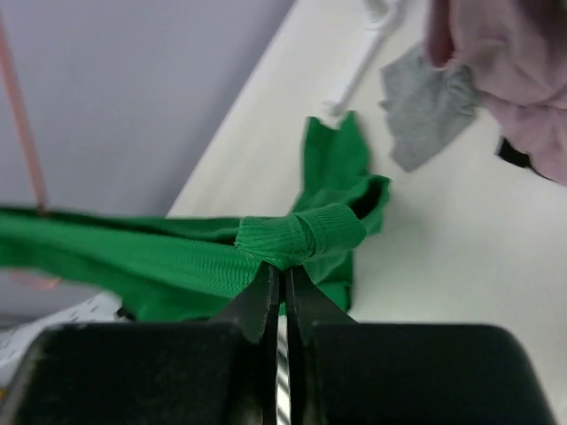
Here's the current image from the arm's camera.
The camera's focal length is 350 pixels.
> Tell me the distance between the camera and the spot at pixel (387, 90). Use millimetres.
around 539 mm
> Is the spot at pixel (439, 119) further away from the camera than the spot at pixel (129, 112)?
no
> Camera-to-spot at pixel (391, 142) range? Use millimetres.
around 506 mm
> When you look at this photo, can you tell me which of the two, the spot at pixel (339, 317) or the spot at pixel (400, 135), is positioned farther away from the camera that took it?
the spot at pixel (400, 135)
